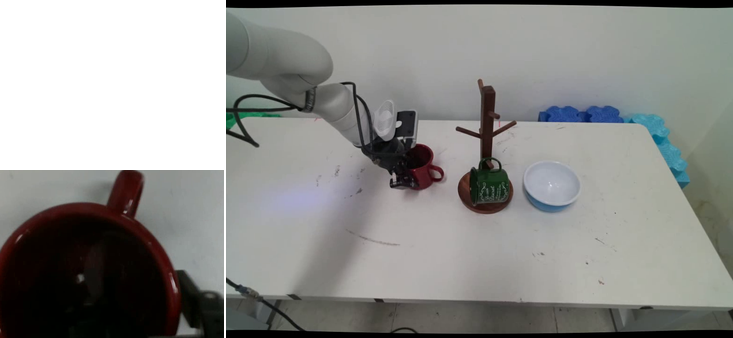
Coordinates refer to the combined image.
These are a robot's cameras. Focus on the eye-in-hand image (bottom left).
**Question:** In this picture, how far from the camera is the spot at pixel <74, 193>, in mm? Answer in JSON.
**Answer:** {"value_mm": 231}

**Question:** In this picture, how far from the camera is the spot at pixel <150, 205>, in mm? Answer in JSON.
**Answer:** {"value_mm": 228}

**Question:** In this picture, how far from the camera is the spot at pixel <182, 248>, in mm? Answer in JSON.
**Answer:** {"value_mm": 230}

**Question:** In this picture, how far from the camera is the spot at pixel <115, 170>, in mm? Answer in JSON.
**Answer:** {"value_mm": 228}

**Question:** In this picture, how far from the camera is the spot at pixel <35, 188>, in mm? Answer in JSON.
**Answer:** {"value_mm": 231}

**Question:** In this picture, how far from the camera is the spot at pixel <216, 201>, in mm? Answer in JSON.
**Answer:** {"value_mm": 224}

